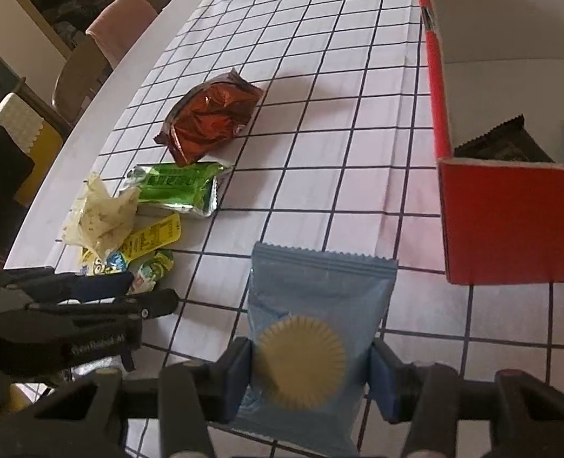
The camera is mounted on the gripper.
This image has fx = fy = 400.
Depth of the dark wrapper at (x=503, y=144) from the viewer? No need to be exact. The distance from the camera to the dark wrapper at (x=503, y=144) is 0.21 m.
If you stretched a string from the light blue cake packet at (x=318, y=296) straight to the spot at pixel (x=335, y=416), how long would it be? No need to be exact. Going straight from the light blue cake packet at (x=318, y=296) to the spot at pixel (x=335, y=416) covers 0.04 m.
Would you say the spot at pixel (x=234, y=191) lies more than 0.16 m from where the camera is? yes
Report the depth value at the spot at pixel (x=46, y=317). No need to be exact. In this image, the depth of the spot at pixel (x=46, y=317) is roughly 0.18 m.
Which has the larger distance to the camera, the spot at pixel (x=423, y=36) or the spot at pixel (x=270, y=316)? Between the spot at pixel (x=423, y=36) and the spot at pixel (x=270, y=316), the object deeper in the scene is the spot at pixel (x=423, y=36).
